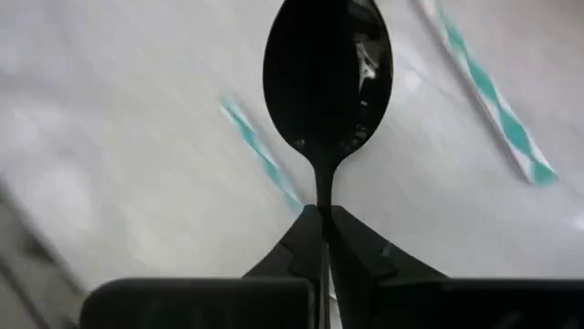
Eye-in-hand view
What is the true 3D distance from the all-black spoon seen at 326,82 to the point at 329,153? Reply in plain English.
They're about 2.6 centimeters apart.
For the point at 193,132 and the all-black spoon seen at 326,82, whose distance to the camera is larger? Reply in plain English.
The more distant is the point at 193,132.
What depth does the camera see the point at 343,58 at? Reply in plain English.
Estimated at 10.7 centimeters.
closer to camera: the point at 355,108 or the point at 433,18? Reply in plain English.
That would be the point at 355,108.
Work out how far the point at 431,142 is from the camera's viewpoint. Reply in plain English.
It's 16.0 centimeters away.
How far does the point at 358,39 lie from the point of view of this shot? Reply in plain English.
10.5 centimeters, roughly.
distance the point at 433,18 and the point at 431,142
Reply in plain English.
Looks like 6.5 centimeters.
